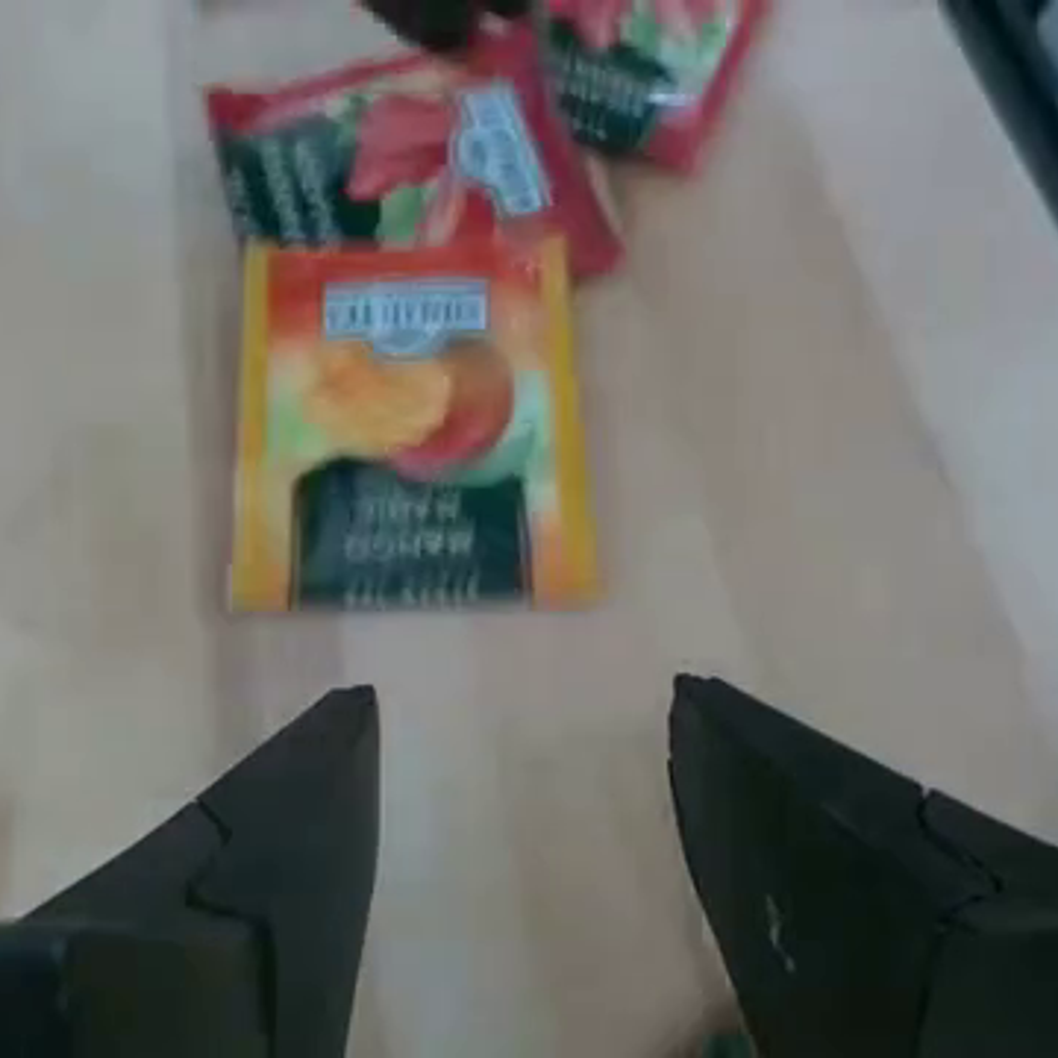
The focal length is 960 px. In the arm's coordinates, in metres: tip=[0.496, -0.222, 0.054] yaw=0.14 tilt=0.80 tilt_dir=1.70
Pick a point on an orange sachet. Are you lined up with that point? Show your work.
Orange sachet: at (409, 424)
Spot straight below the gripper: (491, 794)
Offset right in the image ≈ -0.013 m
Offset up in the image ≈ 0.066 m
Image right, in the arm's axes = (cos(yaw), sin(yaw)) = (cos(0.14), sin(0.14)) = (0.990, 0.140)
Image up, in the arm's axes = (-sin(yaw), cos(yaw)) = (-0.140, 0.990)
Move = offset right × image right + offset up × image up = -0.013 × (0.990, 0.140) + 0.066 × (-0.140, 0.990) = (-0.022, 0.064) m
New position = tip + move = (0.496, -0.222) + (-0.022, 0.064) = (0.474, -0.158) m
Length of the move = √((-0.022)² + 0.064²) = 0.068 m
Lined up (within 0.02 m)? 0.068 ≥ 0.02, so no
